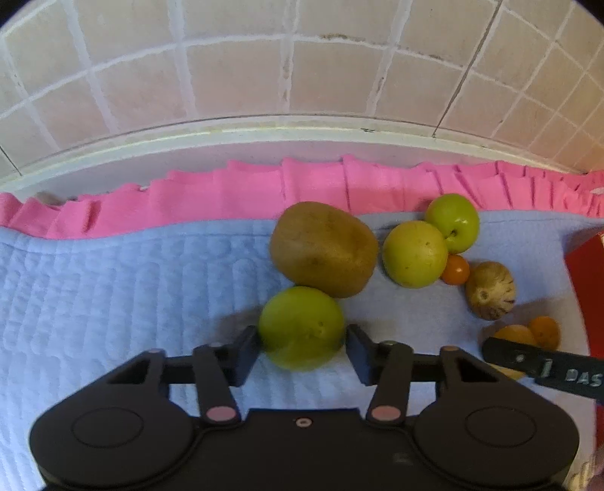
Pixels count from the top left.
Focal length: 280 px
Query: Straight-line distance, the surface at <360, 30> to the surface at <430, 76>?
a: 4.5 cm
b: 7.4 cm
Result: b
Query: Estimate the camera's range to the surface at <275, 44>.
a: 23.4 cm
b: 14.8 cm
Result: b
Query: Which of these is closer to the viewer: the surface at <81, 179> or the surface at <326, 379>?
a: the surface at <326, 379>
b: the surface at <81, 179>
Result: a
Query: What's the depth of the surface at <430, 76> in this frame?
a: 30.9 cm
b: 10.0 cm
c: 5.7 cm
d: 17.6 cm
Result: d
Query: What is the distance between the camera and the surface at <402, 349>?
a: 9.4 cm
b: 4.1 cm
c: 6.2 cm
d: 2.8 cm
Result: a
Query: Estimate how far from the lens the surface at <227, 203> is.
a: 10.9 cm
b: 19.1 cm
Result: b
